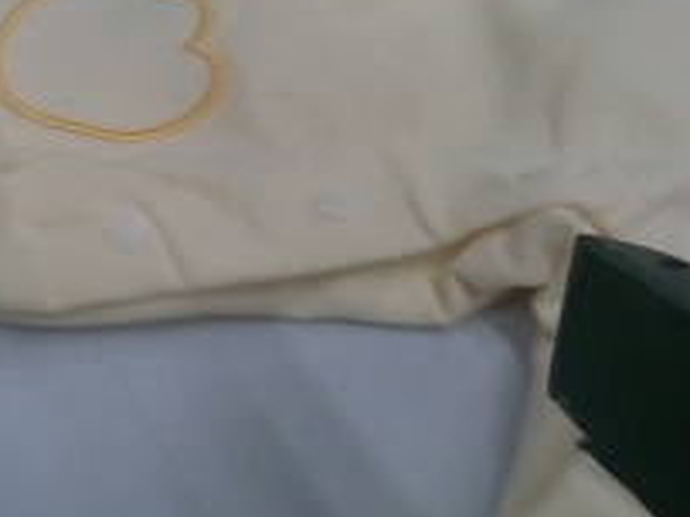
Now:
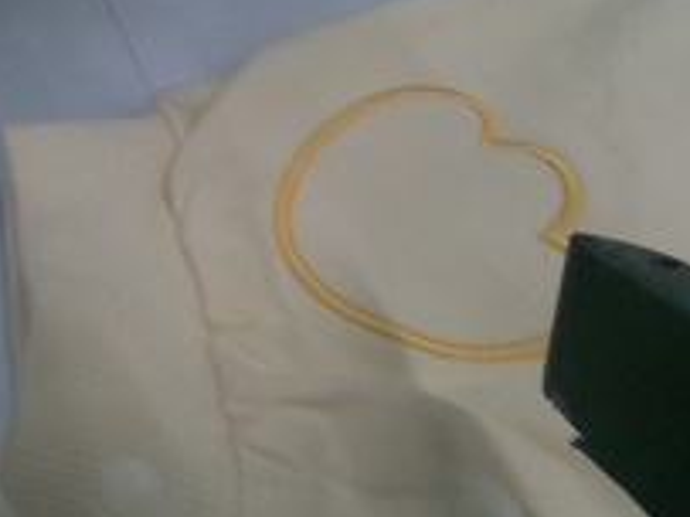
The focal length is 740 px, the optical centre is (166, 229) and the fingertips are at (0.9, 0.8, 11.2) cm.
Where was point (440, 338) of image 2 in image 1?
[108, 128]
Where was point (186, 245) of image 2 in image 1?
out of view
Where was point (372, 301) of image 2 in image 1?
[57, 108]
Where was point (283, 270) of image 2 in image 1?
out of view
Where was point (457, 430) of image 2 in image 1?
[113, 182]
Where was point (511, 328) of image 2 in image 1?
[163, 114]
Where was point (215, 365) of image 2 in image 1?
out of view
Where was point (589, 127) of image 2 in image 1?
out of view
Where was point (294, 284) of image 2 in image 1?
out of view
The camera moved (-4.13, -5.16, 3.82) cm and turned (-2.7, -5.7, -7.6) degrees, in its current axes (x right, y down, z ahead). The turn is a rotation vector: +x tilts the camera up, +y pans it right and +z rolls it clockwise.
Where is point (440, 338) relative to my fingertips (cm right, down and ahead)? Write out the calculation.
Match in image 1: (108, 128)
Lens distortion: small
With the camera's turn undone = (108, 128) rotated by (2.7, 5.7, 7.6) degrees = (198, 91)
Parallax in y = 91 - 338 = -247 px
Pixels from centre = 91 - 229 = -138 px
Depth = (focal length · move down - pixels from centre · move ahead) / parallax = (740 · (-5.16) - (-138) · 3.82) / (-247) = (-3818.4 - (-527.16)) / (-247) = -3291.24 / (-247) = 13.3 cm
Right of the camera = (x - centre x) · depth / focal length = (440 - 166) · 13.3 / 740 = 4.9 cm
Down from the camera = (y - centre y) · depth / focal length = (338 - 229) · 13.3 / 740 = 2.0 cm
Offset = (right, down, depth) - fingertips = (4.9, 2.0, 13.3) - (0.9, 0.8, 11.2) = (4.0, 1.2, 2.1) cm
Would the fingertips close on that exact spot? no
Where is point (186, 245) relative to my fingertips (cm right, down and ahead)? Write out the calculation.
Match in image 1: out of view, so can't triangulate
Depth ≈ 13.2 cm
Right of the camera = (x - centre x) · depth / focal length = (186 - 166) · 13.2 / 740 = 0.4 cm
Down from the camera = (y - centre y) · depth / focal length = (245 - 229) · 13.2 / 740 = 0.3 cm
Offset = (right, down, depth) - fingertips = (0.4, 0.3, 13.2) - (0.9, 0.8, 11.2) = (-0.5, -0.5, 2.0) cm
Would the fingertips close on that exact spot? no
